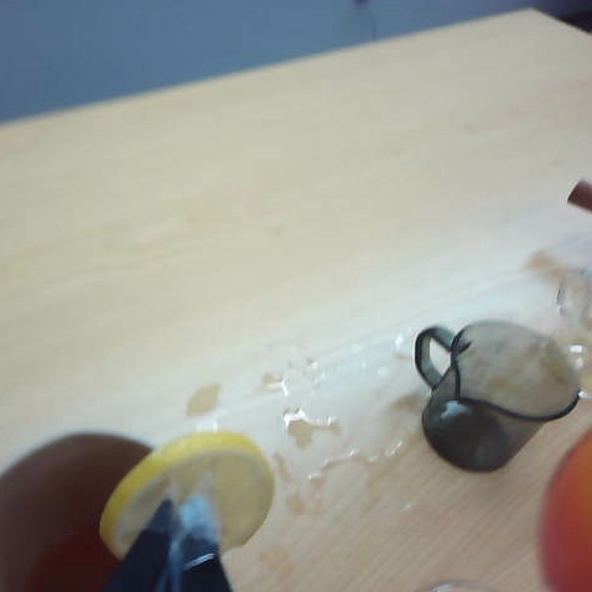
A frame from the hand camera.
need to line the fingers up with the paper cup located at <42, 520>, which way, left or right?
left
Is 20 cm more than the distance from the fingertips to the lemon slice located at <188, 489>?
yes
After going 3 cm forward, am I still short of the paper cup located at <42, 520>?
yes
